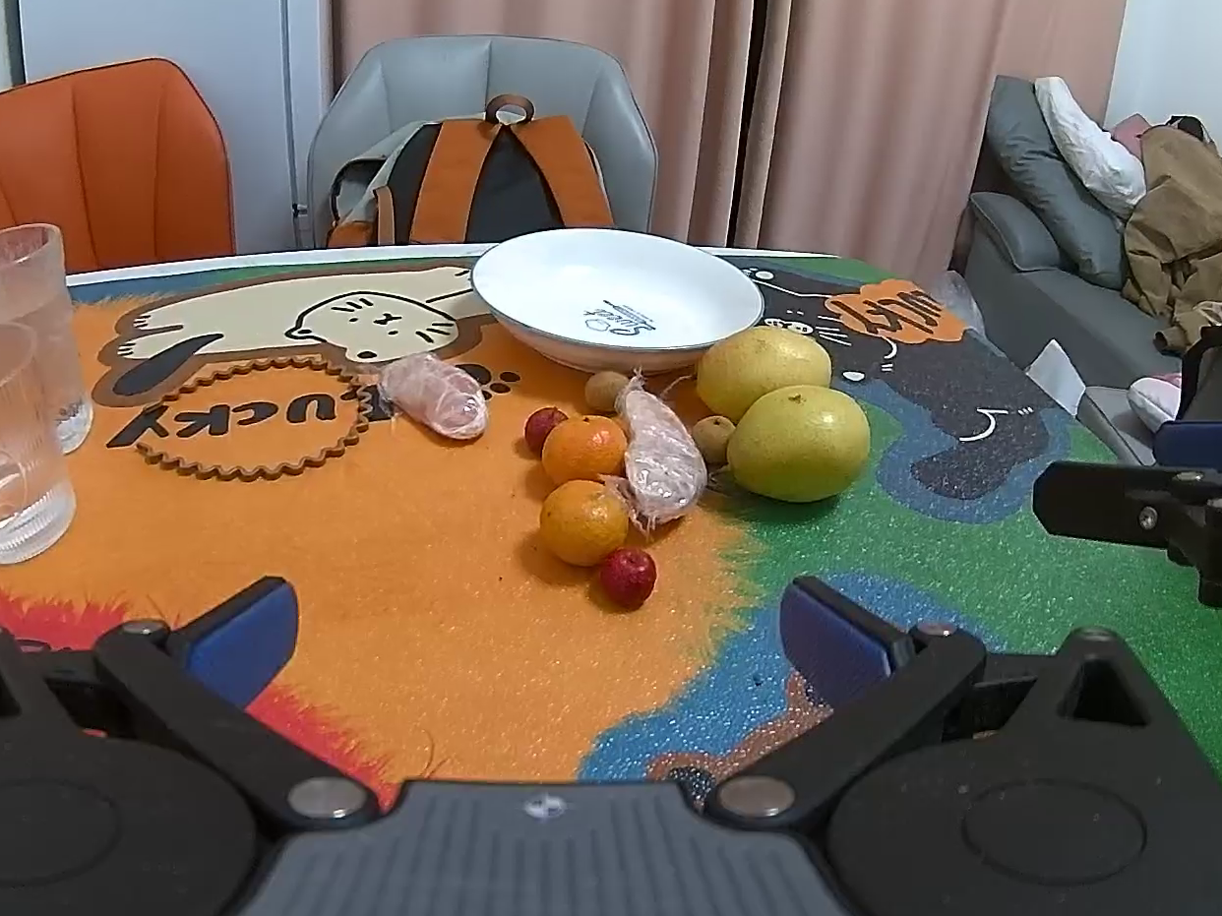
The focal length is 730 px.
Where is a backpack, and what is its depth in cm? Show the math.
Position in the image: (487, 177)
Endpoints: (331, 190), (593, 155)
Span in the image = √((593 − 331)² + (190 − 155)²) = 264 px
True span ≈ 34.9 cm
Depth = focal length × true span ÷ span in the image = 730 × 34.9 ÷ 264 = 96.5 cm
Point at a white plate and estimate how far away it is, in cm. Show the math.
Position in the image: (590, 296)
Endpoints: (482, 299), (762, 299)
Span in the image = 762 − 482 = 280 px
True span ≈ 20.1 cm
Depth = focal length × true span ÷ span in the image = 730 × 20.1 ÷ 280 = 52.4 cm
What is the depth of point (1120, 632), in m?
0.29
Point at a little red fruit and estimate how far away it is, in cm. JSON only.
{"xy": [629, 572], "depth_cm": 31.4}
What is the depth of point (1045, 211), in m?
1.77
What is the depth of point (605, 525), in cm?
32.4
